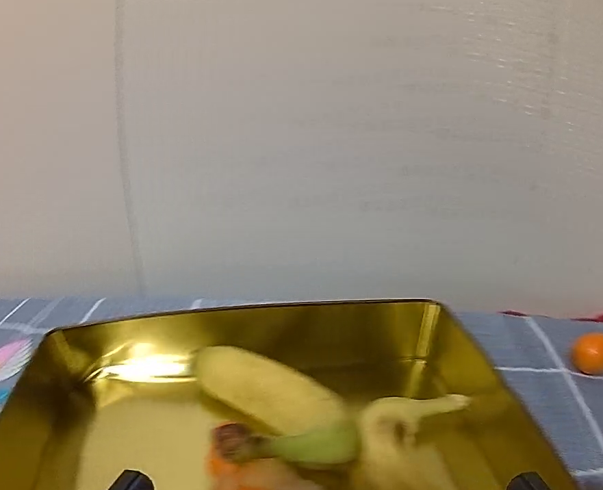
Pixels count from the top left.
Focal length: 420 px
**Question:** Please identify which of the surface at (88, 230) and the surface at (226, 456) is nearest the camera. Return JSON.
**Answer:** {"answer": "surface at (226, 456)"}

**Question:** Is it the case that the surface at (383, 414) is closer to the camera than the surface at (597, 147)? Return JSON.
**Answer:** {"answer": true}

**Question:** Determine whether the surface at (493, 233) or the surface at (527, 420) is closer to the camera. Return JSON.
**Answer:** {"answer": "surface at (527, 420)"}

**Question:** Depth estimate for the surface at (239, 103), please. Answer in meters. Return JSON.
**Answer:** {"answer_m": 0.357}

